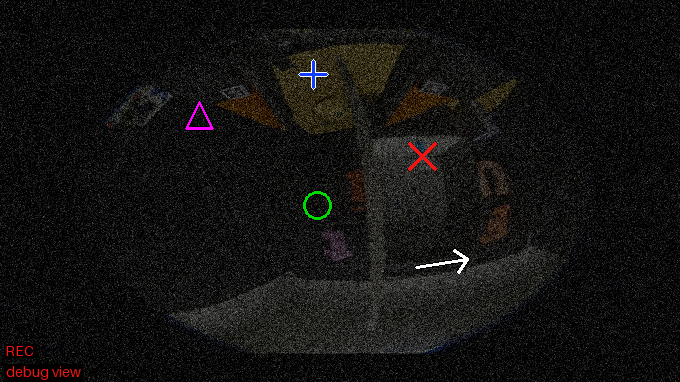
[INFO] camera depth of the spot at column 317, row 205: 105.4 cm
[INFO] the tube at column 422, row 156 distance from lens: 55.1 cm
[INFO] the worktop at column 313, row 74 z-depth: 45.5 cm
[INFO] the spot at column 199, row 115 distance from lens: 66.2 cm
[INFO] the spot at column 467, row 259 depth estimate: 48.0 cm
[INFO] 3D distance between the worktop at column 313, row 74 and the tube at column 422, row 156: 49.2 cm
